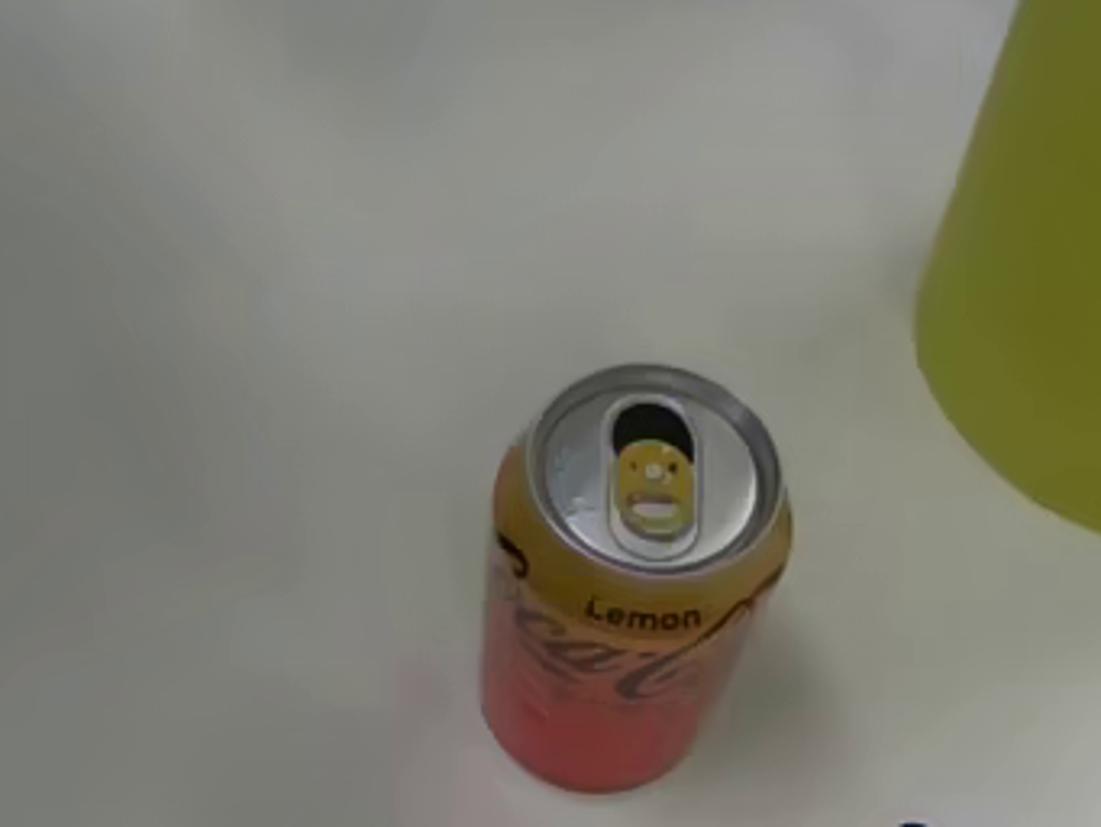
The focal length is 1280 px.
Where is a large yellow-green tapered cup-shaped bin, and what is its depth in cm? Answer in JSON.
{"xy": [1067, 298], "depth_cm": 35.6}
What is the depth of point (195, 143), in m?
0.494
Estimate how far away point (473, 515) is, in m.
0.409
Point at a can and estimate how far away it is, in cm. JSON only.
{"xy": [631, 550], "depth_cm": 26.0}
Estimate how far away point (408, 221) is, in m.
0.477
